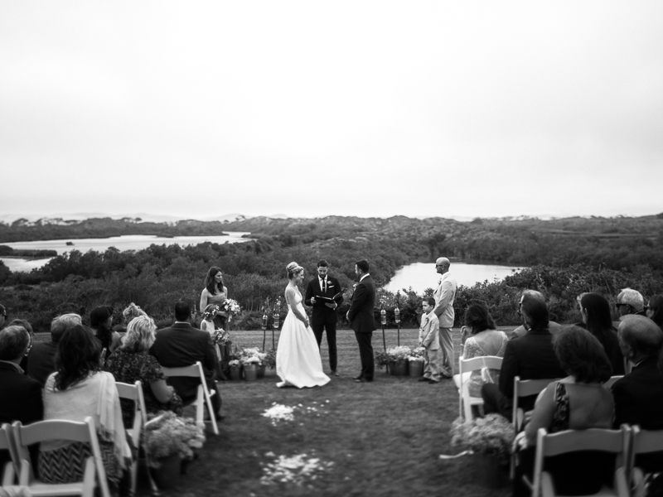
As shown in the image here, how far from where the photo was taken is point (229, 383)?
26.3 ft

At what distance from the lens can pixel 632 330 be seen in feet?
11.8

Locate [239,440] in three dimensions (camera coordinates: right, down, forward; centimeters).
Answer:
(-96, 201, 540)

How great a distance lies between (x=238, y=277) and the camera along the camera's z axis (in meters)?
31.2

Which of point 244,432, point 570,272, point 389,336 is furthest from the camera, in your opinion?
point 570,272

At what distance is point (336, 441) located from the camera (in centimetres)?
535

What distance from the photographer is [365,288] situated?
26.5 feet

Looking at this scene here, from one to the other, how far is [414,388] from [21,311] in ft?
77.9

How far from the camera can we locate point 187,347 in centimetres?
557

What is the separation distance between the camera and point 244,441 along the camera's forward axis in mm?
5362

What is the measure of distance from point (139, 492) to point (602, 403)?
143 inches

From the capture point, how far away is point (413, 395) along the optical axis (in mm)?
7113

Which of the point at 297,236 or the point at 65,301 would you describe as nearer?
the point at 65,301

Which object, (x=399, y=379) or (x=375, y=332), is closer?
(x=399, y=379)

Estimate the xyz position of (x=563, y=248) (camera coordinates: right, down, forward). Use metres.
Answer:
(22.05, 0.05, 49.19)

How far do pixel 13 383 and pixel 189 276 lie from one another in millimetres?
34962

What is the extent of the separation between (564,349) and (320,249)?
183ft

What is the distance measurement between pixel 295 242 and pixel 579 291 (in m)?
55.4

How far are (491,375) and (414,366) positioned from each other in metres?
3.16

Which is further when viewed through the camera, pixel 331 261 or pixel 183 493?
pixel 331 261

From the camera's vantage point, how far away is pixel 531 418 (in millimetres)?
3515

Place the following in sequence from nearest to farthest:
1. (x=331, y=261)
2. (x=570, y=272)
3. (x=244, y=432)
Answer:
(x=244, y=432), (x=570, y=272), (x=331, y=261)

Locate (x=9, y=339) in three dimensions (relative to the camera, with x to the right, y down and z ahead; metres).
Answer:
(-2.41, 0.68, 3.84)
